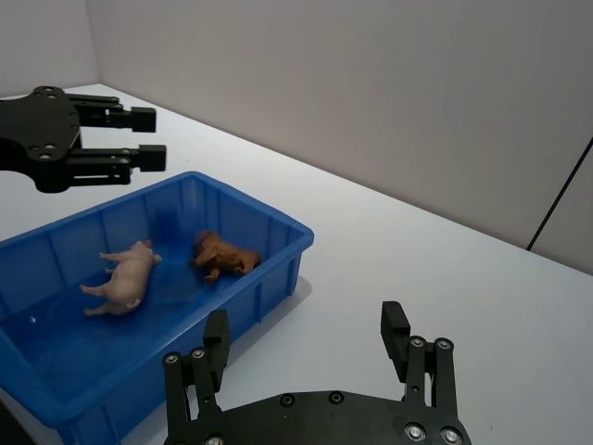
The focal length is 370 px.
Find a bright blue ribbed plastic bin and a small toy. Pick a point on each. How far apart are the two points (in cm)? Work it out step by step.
Bright blue ribbed plastic bin: pixel (87, 375), depth ≈ 28.2 cm
Small toy: pixel (124, 291), depth ≈ 31.9 cm
Gap in the image plane ≈ 6.0 cm
Depth gap = 31.9 - 28.2 = 3.7 cm
Total distance = √(gap in the image plane² + depth gap²) = √(6.0² + 3.7²) = 7.0 cm
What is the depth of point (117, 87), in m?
0.852
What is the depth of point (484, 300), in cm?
39.7
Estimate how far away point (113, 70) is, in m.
0.836
